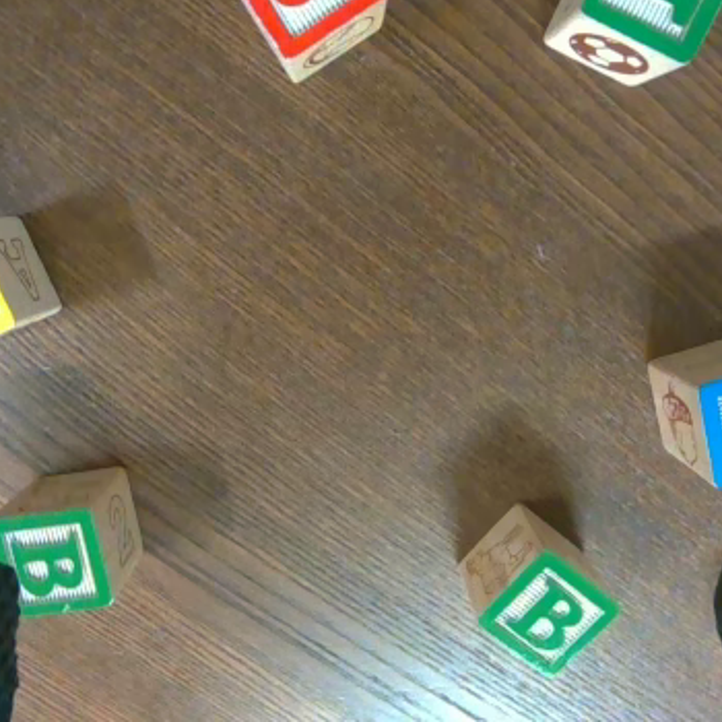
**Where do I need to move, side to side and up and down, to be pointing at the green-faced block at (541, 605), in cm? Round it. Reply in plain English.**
The sideways and vertical offset from the gripper's axis to the green-faced block at (541, 605) is 6 cm to the right and 7 cm down.

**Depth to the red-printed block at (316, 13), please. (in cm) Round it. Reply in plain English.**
The picture puts the red-printed block at (316, 13) at a depth of 16 cm.

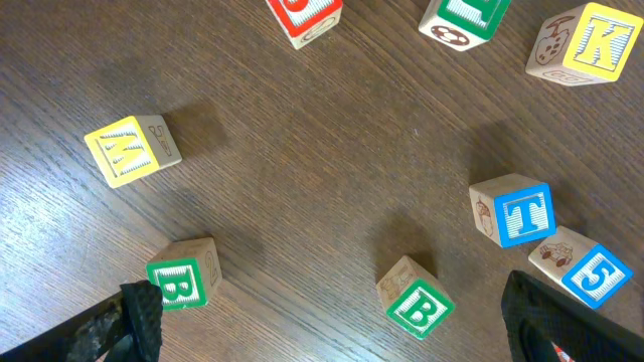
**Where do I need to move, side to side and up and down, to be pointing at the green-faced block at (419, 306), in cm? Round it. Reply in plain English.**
The sideways and vertical offset from the gripper's axis to the green-faced block at (419, 306) is 6 cm to the right and 7 cm down.

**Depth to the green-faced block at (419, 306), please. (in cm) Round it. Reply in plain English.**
The picture puts the green-faced block at (419, 306) at a depth of 19 cm.

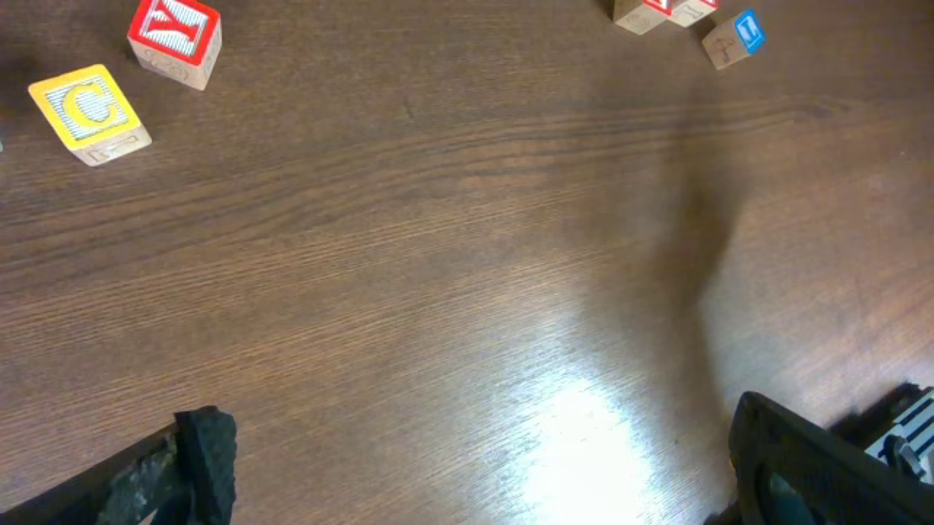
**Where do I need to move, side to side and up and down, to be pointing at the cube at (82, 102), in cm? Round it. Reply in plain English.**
The sideways and vertical offset from the gripper's axis to the cube at (82, 102) is 17 cm to the left and 5 cm up.

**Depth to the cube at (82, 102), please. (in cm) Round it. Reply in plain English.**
The picture puts the cube at (82, 102) at a depth of 20 cm.

